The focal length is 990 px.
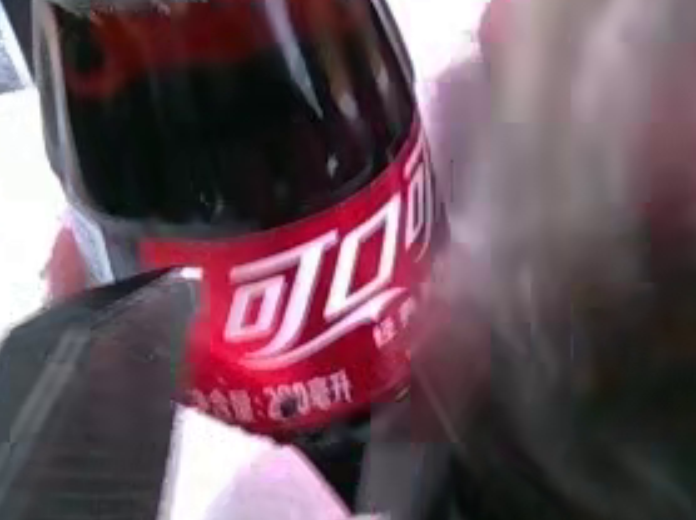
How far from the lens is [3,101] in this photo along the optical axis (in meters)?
0.172

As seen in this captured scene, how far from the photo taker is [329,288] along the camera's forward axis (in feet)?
0.375

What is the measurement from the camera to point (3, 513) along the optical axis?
2.34 inches

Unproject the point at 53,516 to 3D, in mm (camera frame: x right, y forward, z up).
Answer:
(-19, 65, -17)

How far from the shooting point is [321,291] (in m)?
0.114

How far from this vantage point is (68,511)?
6.7 centimetres

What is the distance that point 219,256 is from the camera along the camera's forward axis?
0.363ft

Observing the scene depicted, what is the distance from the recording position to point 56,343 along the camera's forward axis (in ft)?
0.238

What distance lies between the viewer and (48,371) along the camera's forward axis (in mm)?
69

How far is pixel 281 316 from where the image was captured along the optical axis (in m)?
0.113
